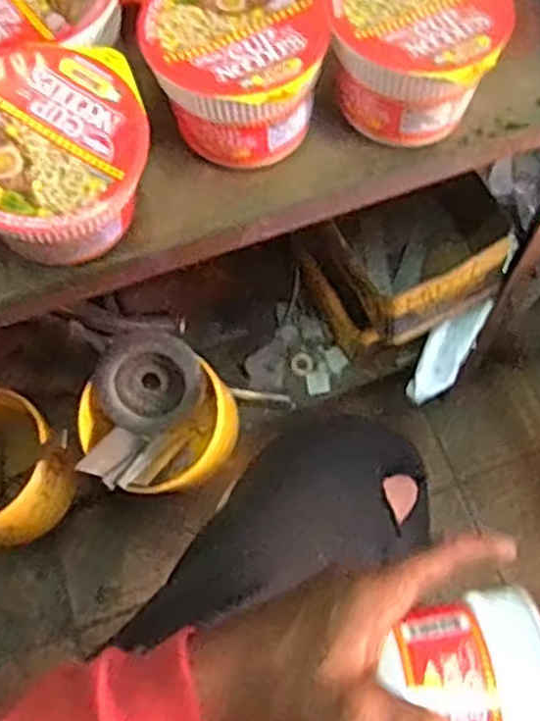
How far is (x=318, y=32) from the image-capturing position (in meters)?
0.375

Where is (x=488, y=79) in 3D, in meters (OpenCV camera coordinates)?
(0.130, -0.167, 0.450)

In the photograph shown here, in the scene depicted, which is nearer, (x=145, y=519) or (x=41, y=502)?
(x=41, y=502)

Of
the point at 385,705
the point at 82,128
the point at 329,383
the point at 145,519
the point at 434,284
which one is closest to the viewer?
the point at 385,705

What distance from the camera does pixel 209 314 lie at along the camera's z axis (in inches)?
28.47

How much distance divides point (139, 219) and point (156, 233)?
0.014 metres

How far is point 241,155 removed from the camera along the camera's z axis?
0.415 meters

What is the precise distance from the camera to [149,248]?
421 millimetres

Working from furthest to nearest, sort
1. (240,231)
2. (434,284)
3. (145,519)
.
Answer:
(145,519), (434,284), (240,231)

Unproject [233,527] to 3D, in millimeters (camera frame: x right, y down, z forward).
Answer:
(-26, 124, 605)

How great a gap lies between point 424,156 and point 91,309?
34.7 cm

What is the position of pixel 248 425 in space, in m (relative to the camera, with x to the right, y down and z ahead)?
(-0.019, 0.057, 0.712)

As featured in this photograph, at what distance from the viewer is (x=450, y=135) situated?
0.433m

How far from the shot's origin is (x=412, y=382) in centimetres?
66.7

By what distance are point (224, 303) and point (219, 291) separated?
0.012 metres

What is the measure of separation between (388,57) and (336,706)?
0.953 ft

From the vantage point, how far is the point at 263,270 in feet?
2.356

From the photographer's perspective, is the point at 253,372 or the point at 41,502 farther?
the point at 253,372

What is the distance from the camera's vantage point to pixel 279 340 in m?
0.720

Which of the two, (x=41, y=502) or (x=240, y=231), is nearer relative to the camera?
(x=240, y=231)

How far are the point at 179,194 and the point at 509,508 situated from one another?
0.526 metres

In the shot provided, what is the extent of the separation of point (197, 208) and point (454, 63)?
15.7cm

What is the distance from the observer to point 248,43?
378 mm
